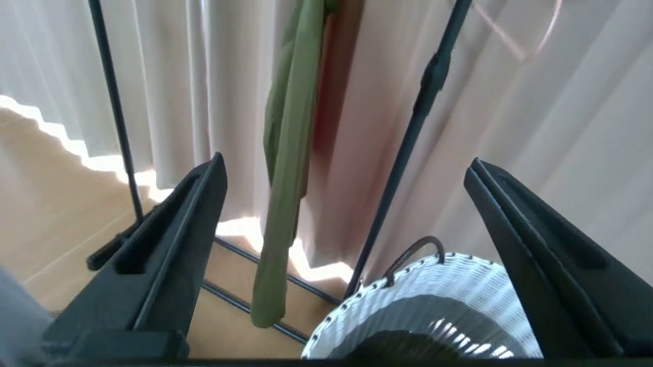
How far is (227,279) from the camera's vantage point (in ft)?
3.308

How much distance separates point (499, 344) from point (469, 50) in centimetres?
64.0

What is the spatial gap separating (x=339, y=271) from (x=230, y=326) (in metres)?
0.385

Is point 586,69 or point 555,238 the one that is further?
point 586,69

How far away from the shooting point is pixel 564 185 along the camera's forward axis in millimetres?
704

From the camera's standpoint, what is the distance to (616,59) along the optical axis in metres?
0.547

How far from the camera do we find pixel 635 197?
0.674 metres

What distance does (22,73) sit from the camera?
3.779ft

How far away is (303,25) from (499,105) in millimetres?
468

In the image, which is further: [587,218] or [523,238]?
[587,218]

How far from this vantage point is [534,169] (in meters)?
0.705

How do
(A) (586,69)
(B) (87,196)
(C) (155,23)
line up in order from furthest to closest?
(B) (87,196) > (C) (155,23) > (A) (586,69)

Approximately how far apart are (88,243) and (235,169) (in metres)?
0.510

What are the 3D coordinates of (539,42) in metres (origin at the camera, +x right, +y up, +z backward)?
(0.372, 0.249, -0.568)

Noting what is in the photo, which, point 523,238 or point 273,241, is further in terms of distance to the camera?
point 273,241

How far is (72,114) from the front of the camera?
1201 millimetres

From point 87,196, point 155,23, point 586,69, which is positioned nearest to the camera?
point 586,69

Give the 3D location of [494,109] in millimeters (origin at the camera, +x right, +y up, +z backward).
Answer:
(338, 152, -658)

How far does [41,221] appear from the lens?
106.0cm

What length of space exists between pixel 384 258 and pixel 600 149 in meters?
0.617

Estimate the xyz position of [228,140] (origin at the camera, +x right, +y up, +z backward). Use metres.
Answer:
(-0.295, 0.138, -1.006)

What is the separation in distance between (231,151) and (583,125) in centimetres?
88.1

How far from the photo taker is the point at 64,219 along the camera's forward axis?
107.1 centimetres
